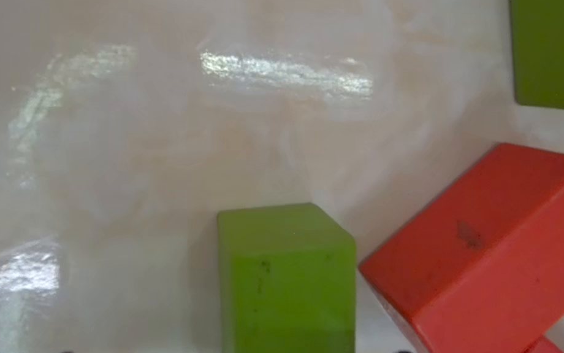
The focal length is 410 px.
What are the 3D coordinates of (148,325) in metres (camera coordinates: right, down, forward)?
(-0.040, 0.040, 0.121)

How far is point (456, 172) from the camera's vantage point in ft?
0.446

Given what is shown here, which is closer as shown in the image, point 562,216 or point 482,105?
point 562,216

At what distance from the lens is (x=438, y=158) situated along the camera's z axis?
13.3cm

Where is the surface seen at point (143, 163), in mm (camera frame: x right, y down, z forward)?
(-38, -4, 110)

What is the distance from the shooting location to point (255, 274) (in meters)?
0.089

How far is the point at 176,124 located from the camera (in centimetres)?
11.0

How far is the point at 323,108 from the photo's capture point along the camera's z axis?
120 mm

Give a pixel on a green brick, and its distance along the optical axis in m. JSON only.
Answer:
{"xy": [287, 352], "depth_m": 0.094}

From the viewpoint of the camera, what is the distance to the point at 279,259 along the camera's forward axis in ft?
0.296

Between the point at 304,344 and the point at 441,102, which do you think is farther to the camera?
the point at 441,102

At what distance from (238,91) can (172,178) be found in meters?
0.029

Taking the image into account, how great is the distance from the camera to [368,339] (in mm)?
141

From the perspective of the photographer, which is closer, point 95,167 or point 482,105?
point 95,167

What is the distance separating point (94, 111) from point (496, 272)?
0.359ft

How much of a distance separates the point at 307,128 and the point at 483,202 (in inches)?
2.04

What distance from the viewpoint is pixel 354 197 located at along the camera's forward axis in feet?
0.422

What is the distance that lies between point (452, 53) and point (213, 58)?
2.83 inches
